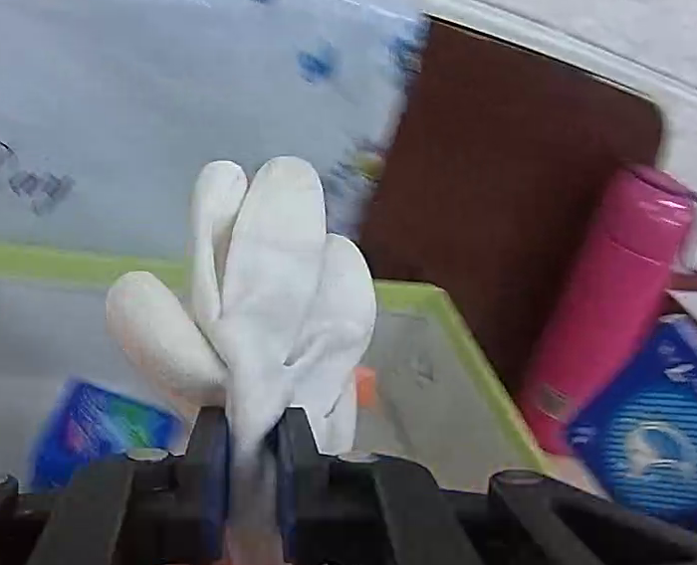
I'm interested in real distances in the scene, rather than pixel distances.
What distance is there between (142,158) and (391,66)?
13.1cm

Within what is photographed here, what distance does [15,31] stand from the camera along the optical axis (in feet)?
0.919

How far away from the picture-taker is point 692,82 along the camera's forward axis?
47.1cm

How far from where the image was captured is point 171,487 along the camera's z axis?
0.337ft

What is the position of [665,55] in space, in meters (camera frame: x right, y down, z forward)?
(0.217, -0.148, 0.449)

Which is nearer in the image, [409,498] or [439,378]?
[409,498]

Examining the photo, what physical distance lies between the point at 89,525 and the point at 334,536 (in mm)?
34

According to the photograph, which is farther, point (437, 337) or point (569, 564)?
point (437, 337)

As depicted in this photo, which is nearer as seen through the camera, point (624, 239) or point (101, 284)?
point (101, 284)

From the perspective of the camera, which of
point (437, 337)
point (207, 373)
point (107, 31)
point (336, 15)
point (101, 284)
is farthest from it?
point (437, 337)

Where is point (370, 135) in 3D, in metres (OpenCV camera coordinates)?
(0.012, -0.075, 0.377)

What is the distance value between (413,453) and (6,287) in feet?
0.828

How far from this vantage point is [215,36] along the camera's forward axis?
0.317 meters

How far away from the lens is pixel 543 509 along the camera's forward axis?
8.9 centimetres

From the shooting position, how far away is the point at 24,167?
0.317 m

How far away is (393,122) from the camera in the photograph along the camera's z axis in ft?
1.239

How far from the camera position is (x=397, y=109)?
37.4 centimetres

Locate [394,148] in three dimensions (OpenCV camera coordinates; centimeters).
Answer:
(2.5, -7.0, 38.8)

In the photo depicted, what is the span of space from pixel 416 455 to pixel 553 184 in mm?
184

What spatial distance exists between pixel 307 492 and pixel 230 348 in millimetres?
50

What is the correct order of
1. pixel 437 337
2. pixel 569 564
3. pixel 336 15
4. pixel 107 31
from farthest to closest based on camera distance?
pixel 437 337 → pixel 336 15 → pixel 107 31 → pixel 569 564

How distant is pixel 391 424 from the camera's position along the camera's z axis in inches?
18.17

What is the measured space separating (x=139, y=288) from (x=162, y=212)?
213 mm
